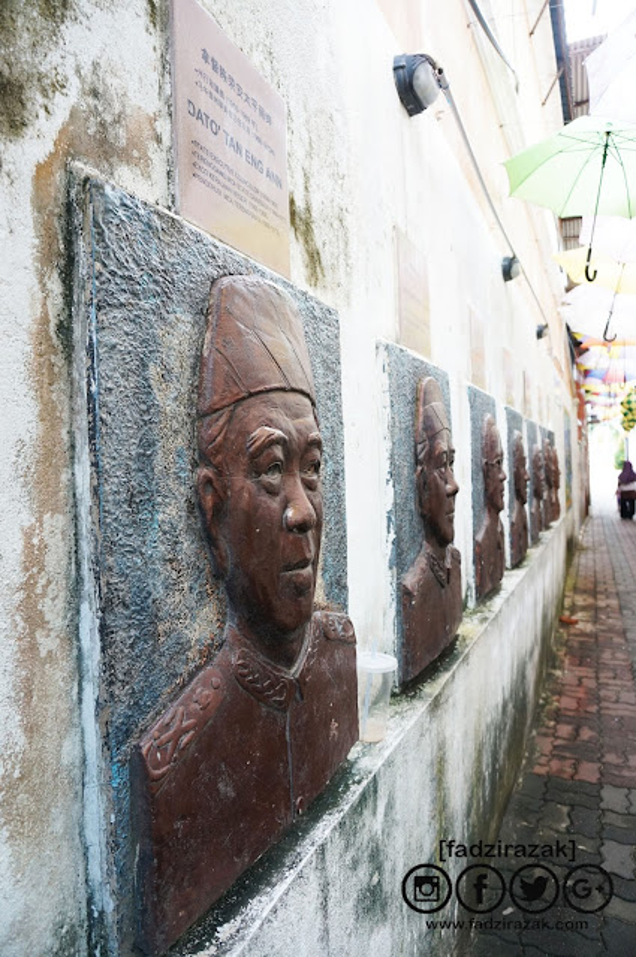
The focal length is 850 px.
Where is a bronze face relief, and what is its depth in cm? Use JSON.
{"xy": [270, 630], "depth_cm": 110.3}
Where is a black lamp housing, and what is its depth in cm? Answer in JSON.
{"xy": [407, 81], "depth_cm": 178.1}
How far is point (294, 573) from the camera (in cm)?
108.5
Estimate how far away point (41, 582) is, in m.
0.87
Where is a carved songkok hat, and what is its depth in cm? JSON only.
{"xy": [252, 344], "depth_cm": 106.9}
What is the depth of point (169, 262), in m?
0.98
